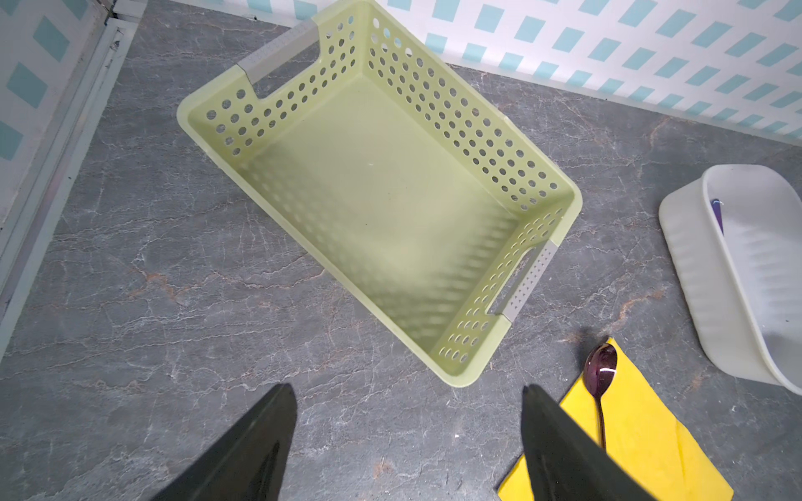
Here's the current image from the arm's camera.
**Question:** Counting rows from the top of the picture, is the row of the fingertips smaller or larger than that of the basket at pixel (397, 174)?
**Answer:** larger

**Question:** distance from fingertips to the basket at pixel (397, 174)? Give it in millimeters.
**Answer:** 259

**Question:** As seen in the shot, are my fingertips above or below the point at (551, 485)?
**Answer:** above

